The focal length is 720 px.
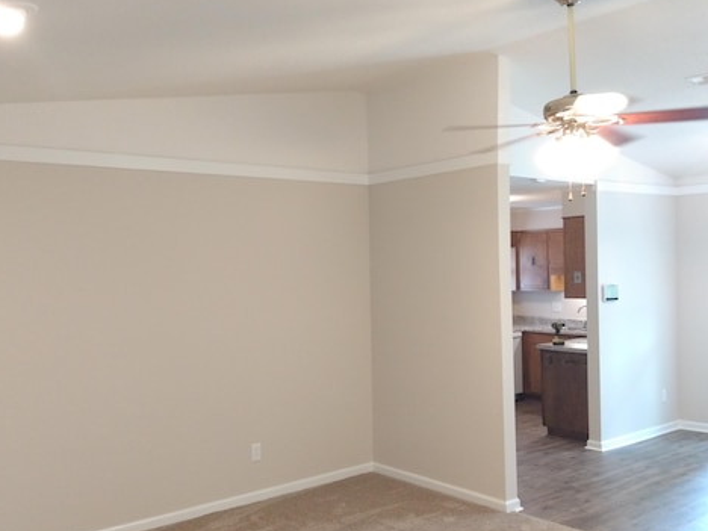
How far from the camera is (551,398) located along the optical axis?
689cm

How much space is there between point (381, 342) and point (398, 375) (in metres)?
0.30

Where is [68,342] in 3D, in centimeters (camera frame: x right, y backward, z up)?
(-168, -419, -45)

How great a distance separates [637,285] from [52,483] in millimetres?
5249

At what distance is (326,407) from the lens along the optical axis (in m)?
5.40

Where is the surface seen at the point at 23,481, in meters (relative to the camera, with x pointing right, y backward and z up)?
(-1.86, -4.00, -1.22)

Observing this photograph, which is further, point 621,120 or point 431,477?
point 431,477

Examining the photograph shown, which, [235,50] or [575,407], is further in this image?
[575,407]

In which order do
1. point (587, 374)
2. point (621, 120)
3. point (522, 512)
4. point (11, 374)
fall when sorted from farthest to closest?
1. point (587, 374)
2. point (522, 512)
3. point (11, 374)
4. point (621, 120)

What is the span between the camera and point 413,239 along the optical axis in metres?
5.33

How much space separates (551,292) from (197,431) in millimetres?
5913

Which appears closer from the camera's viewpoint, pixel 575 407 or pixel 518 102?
pixel 518 102

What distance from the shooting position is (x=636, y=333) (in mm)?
6694

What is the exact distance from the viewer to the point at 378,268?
5.63 m

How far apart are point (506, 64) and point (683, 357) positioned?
4034 mm

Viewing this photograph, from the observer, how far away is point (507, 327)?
473 centimetres

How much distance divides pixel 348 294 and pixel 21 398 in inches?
97.3

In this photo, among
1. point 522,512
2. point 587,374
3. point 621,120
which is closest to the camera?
point 621,120

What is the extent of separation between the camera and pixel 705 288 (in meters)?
7.00

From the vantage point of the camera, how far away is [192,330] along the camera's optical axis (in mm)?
4706

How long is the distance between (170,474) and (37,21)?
119 inches

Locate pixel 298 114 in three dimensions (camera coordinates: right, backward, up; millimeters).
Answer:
(-409, -5297, 1119)

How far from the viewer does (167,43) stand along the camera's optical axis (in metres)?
3.12
